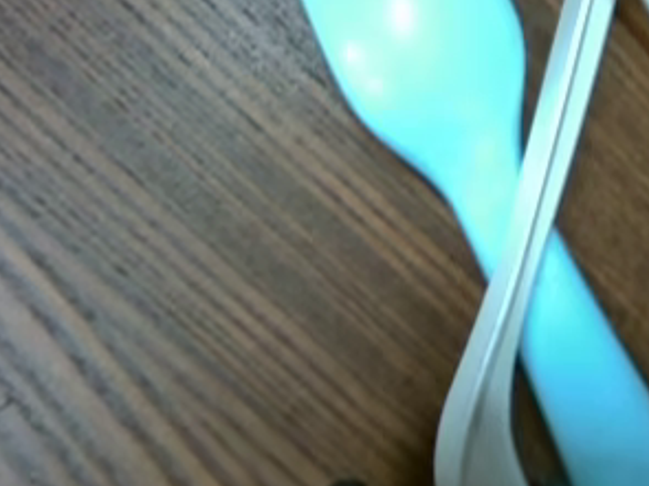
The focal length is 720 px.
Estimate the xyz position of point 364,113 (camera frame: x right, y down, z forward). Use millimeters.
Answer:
(6, -18, 101)

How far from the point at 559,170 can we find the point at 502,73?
0.02m

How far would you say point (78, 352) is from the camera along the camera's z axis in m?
0.11

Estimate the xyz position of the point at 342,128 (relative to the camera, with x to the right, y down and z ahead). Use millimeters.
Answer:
(3, -17, 106)

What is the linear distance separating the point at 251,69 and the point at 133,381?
4.8 cm

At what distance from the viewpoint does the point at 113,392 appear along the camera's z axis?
0.361 feet

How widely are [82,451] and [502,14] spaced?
0.09m

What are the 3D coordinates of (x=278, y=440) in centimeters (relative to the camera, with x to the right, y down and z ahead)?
(-0.6, 2.9, 10.8)

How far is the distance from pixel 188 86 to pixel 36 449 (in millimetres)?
57

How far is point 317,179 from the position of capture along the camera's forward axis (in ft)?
0.35

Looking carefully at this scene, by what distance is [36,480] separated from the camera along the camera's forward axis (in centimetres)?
11.2

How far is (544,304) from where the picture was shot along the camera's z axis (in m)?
0.10

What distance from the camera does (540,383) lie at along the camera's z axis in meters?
0.10

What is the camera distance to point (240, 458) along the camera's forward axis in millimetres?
109

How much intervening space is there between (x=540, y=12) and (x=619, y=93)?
0.02 m

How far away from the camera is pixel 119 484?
110mm

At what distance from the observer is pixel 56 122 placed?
0.362ft

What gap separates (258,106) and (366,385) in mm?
44
